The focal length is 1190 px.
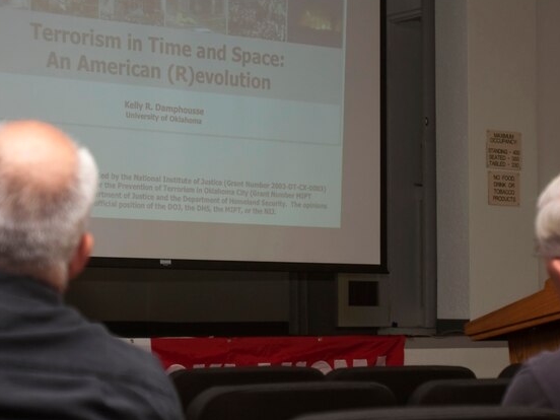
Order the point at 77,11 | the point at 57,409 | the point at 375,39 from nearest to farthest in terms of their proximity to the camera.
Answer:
the point at 57,409, the point at 77,11, the point at 375,39

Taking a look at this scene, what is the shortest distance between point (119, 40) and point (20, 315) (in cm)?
398

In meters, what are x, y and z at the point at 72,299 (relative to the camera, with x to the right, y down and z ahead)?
(-1.50, 0.65, 8.58)

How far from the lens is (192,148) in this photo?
5.34 m

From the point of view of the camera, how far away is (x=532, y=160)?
6734 mm

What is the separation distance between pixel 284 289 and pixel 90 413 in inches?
324

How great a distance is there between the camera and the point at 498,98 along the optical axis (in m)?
6.64

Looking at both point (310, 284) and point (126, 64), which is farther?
point (310, 284)

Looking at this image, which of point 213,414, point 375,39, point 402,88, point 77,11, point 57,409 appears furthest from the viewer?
point 402,88

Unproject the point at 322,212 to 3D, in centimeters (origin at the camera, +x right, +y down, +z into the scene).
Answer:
(20, 1, 567)

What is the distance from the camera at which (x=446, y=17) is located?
6.67 m

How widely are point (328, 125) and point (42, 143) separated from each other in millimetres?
4395

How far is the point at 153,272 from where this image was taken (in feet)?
30.0

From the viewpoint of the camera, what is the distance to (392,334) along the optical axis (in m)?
6.95

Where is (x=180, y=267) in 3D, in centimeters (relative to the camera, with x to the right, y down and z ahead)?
(-44, 25, 527)

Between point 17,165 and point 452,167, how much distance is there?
5395mm

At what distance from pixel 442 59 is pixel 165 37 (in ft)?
6.52

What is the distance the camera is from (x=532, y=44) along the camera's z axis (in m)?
6.80

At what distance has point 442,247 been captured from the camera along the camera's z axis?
261 inches

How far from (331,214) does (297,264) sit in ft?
1.03

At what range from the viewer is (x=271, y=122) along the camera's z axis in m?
5.53

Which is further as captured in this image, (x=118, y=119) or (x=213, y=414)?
(x=118, y=119)

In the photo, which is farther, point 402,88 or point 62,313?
point 402,88
